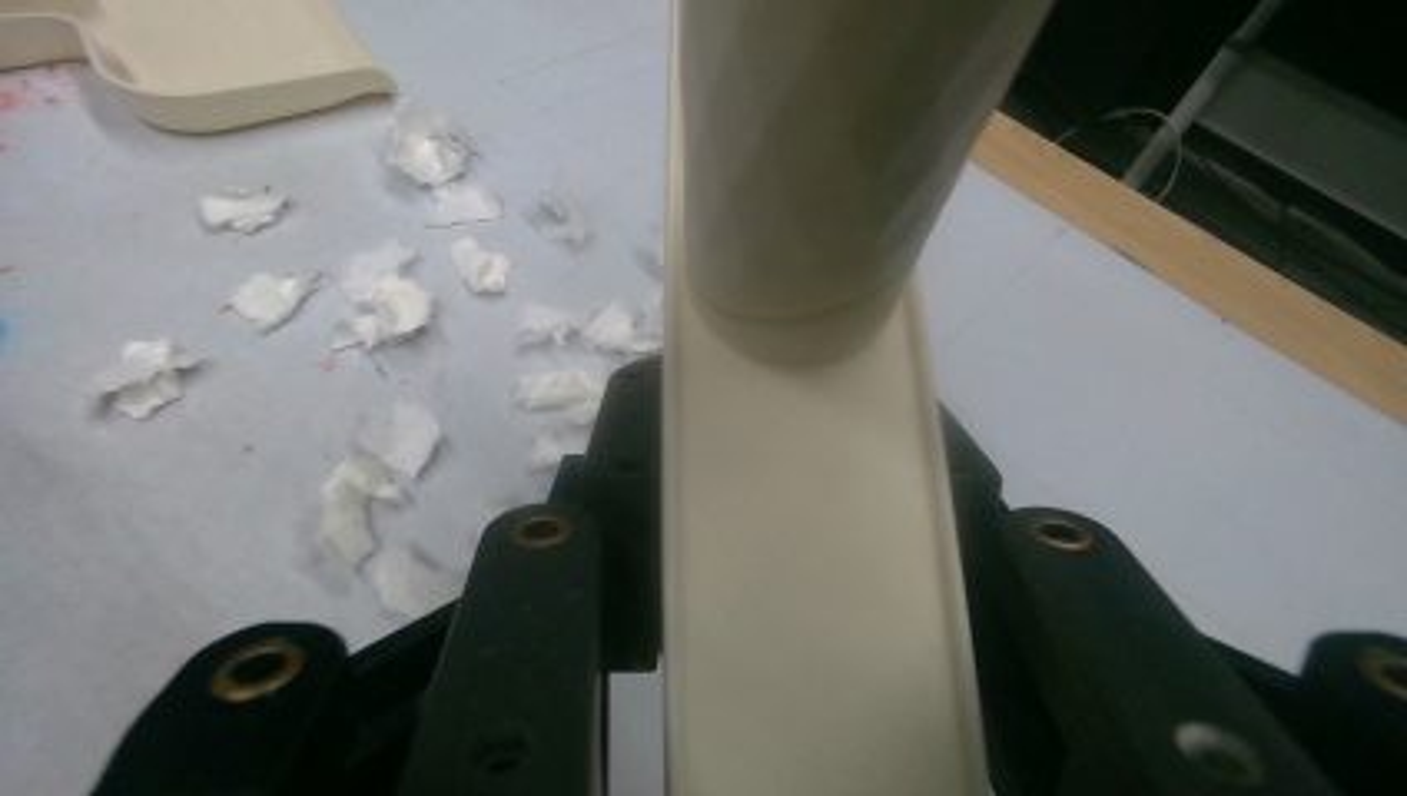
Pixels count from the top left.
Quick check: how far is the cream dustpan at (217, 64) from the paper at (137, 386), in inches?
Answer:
7.2in
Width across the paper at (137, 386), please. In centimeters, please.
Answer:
2.5cm
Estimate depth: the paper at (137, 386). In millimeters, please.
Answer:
221mm
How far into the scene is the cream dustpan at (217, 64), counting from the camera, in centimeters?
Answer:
32.1cm
